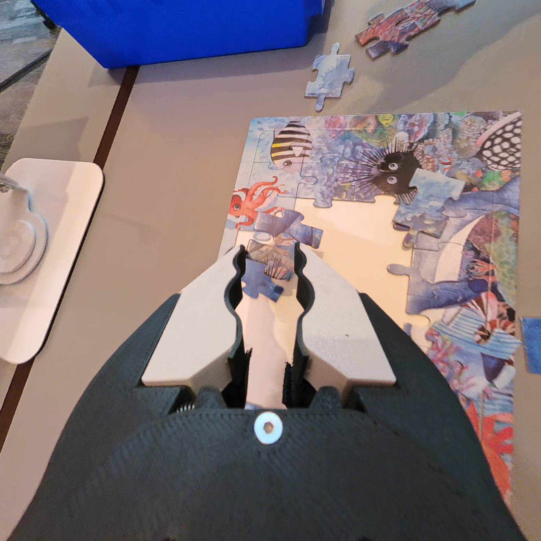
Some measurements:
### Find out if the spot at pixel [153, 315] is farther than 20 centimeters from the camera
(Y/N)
N

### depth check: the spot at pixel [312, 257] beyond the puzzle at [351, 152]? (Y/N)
N

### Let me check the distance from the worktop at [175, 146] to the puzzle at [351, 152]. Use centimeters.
18.1 centimeters

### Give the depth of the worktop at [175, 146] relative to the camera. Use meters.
0.243 meters

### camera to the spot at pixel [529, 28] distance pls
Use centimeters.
18.1 centimeters

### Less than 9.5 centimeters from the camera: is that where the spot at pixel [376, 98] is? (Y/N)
N

